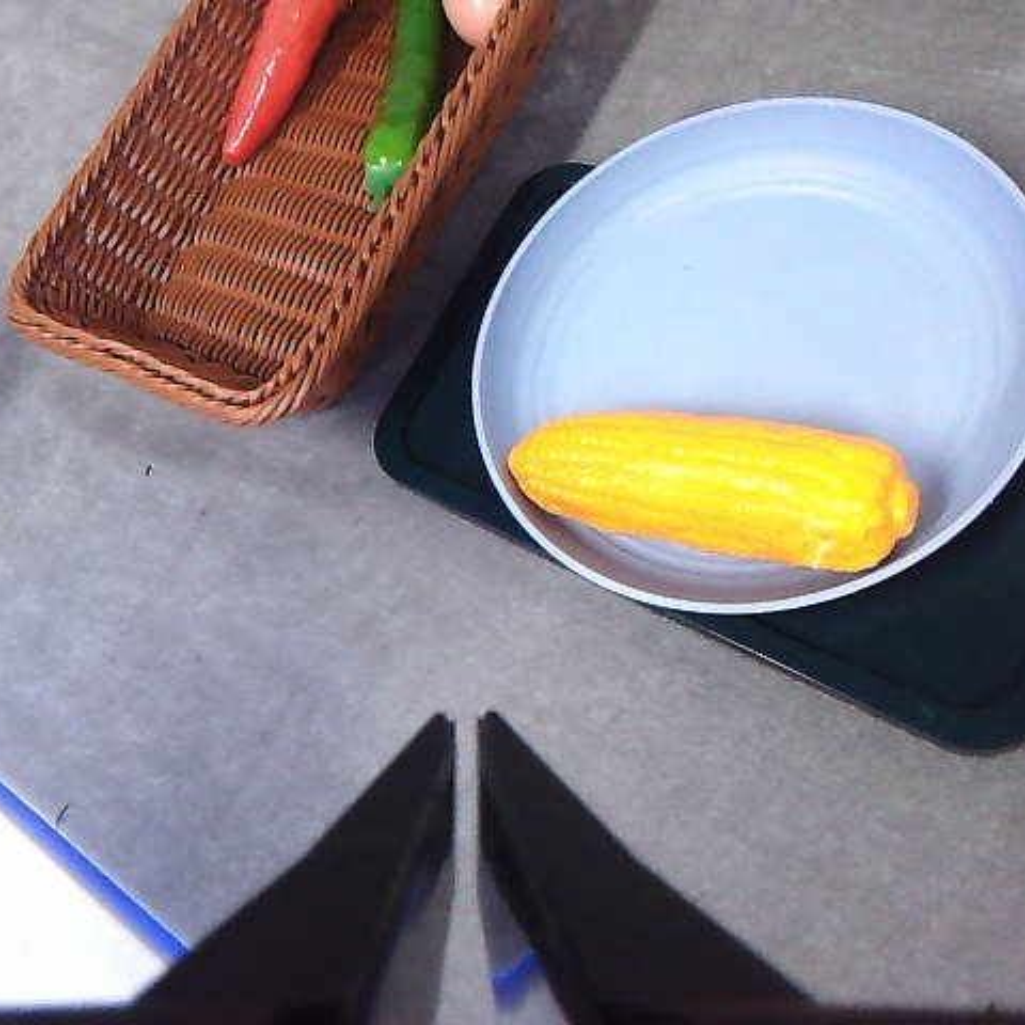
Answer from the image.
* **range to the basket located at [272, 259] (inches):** 18.2
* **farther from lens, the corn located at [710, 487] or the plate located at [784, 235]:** plate
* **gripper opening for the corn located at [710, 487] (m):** 0.044
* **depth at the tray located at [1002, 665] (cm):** 29.0
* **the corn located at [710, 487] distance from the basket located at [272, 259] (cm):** 25.8
